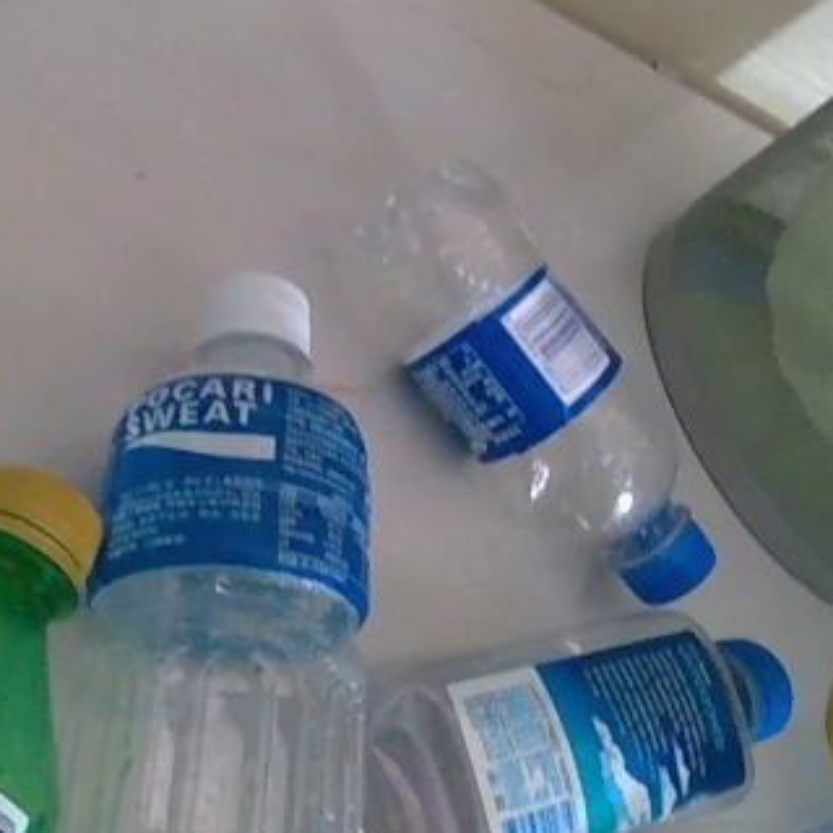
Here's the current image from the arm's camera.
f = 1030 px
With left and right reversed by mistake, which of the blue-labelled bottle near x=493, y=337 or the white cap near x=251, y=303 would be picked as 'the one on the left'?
The blue-labelled bottle.
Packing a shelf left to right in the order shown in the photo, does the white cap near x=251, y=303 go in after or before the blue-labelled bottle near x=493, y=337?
Before.
